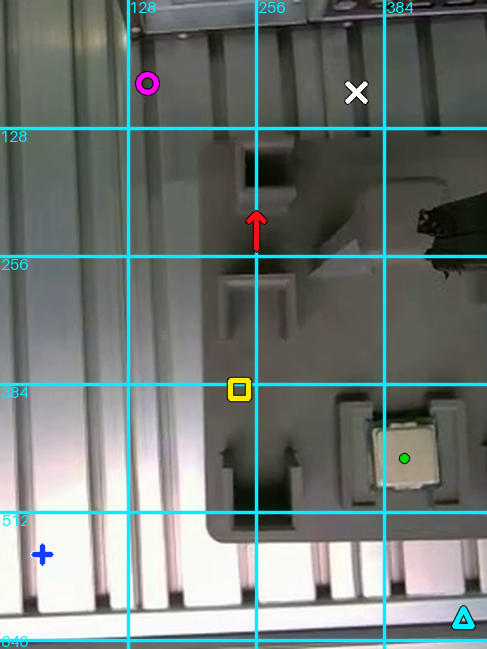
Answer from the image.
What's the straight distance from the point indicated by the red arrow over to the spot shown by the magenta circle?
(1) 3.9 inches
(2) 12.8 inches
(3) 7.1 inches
1

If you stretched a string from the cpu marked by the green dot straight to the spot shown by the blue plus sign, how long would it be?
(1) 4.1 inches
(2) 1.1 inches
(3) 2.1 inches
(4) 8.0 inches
4

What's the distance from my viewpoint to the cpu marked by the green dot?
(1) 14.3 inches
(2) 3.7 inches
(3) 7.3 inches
1

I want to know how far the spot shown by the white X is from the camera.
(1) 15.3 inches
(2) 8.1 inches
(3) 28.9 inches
1

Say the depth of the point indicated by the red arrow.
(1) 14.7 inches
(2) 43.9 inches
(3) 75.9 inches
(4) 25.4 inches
1

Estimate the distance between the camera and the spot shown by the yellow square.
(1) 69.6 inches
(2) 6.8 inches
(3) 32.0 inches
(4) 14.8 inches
4

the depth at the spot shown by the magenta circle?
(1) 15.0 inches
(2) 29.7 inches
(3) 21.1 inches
1

